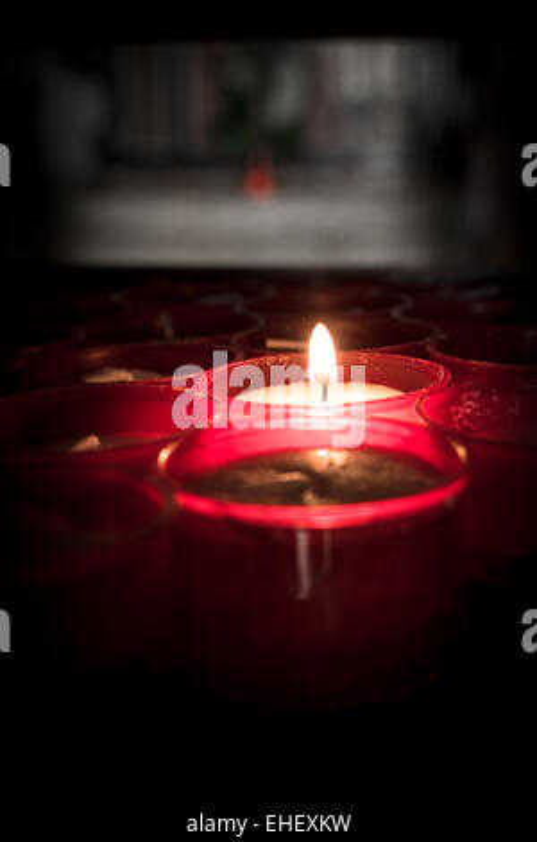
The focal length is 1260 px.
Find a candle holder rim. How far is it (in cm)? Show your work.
Location: (330, 511)
Edge pixels: (176, 500), (466, 486)
Span in pixels = √((466 − 176)² + (500 − 486)²) = 290 px
Real span ≈ 5.6 cm
Depth = focal length × real span ÷ span in pixels = 1260 × 5.6 ÷ 290 = 24.3 cm
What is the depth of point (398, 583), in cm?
25.3
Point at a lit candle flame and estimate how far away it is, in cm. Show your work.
Location: (323, 359)
Edge pixels: (319, 323), (324, 400)
Span in pixels = √((324 − 319)² + (400 − 323)²) = 77 px
Real span ≈ 2.1 cm
Depth = focal length × real span ÷ span in pixels = 1260 × 2.1 ÷ 77 = 34.4 cm
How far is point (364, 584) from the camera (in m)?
0.249
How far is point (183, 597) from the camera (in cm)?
26.0
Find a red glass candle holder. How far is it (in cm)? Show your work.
Location: (314, 575)
Edge pixels: (178, 597), (457, 558)
Span in pixels = √((457 − 178)² + (597 − 558)²) = 282 px
Real span ≈ 5.7 cm
Depth = focal length × real span ÷ span in pixels = 1260 × 5.7 ÷ 282 = 25.5 cm
